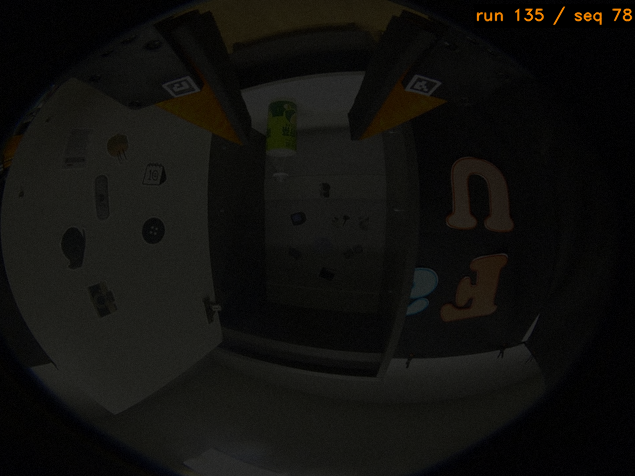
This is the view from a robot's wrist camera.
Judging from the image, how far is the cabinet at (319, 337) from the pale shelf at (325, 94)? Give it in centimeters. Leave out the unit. 58.1
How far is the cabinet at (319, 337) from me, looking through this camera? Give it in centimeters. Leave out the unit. 41.6
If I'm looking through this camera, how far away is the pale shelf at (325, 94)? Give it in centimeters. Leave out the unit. 33.5
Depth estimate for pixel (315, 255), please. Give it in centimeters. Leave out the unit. 62.2
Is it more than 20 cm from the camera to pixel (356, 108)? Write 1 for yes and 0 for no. 0
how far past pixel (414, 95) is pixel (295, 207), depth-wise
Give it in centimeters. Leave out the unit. 53.4
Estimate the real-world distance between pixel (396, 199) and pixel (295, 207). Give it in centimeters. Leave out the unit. 32.8
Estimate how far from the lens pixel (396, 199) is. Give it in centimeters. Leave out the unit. 36.4
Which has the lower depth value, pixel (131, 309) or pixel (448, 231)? pixel (131, 309)
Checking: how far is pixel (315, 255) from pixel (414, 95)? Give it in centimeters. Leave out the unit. 56.5
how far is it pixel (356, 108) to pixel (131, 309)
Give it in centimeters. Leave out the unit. 39.7
